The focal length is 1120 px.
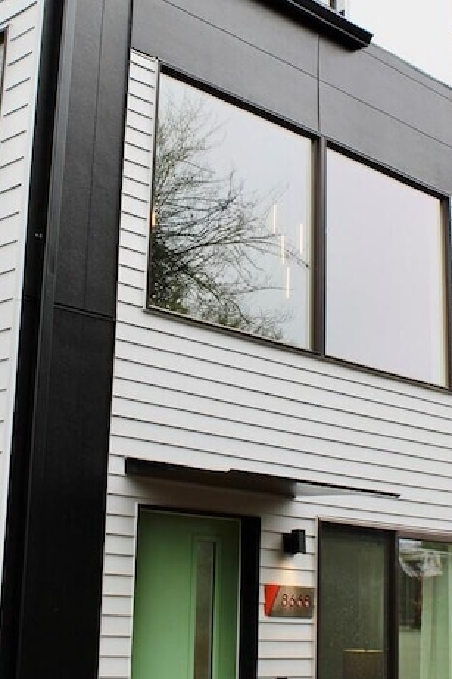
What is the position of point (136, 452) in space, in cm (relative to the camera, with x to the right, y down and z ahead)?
(-50, 62, 623)

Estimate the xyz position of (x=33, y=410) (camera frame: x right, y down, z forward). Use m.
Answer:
(-0.98, 0.36, 5.73)

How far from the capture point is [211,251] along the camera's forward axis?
708 centimetres

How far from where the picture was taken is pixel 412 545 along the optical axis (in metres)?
8.09

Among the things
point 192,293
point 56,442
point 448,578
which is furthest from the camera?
point 448,578

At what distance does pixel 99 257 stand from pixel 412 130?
11.9 ft

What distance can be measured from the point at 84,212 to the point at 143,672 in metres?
2.56

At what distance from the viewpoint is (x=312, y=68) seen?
800 centimetres

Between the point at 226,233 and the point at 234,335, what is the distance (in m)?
0.70

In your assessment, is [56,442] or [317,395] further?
[317,395]

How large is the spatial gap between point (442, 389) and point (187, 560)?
2.79m

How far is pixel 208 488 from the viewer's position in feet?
21.8

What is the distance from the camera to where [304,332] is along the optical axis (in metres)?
7.60

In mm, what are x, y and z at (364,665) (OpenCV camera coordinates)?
(905, 2127, 7511)

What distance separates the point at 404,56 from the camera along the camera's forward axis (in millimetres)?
8901

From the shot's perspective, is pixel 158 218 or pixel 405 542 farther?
pixel 405 542

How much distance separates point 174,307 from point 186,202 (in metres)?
0.70

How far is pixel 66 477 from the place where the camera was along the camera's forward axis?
19.1ft

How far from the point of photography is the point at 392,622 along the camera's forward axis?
774 centimetres

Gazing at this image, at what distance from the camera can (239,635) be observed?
22.5 ft

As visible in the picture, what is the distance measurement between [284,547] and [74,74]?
123 inches

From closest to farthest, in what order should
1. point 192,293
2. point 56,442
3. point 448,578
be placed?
point 56,442
point 192,293
point 448,578

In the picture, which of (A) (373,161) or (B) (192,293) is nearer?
(B) (192,293)
